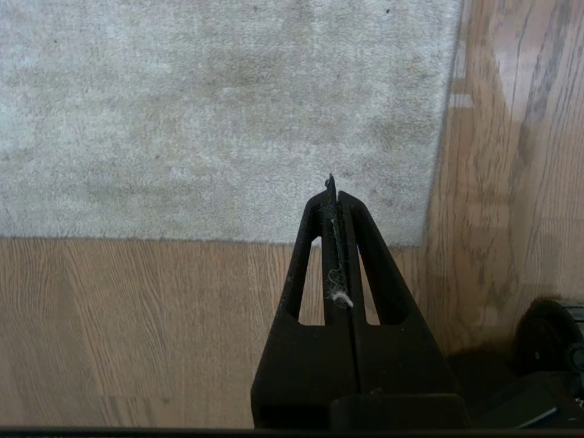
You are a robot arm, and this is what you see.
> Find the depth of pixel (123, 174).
From the viewpoint of this photo, pixel (123, 174) is 19.1 in away.
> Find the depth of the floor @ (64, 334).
From the viewpoint of this photo, the floor @ (64, 334) is 23.4 in away.
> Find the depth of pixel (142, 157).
From the viewpoint of this photo, pixel (142, 157) is 18.8 in away.
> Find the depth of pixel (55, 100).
From the viewpoint of this photo, pixel (55, 100) is 18.0 in away.
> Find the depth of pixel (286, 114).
From the viewpoint of this photo, pixel (286, 114) is 17.8 in away.
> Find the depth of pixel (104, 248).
From the viewpoint of this photo, pixel (104, 248) is 20.9 in away.
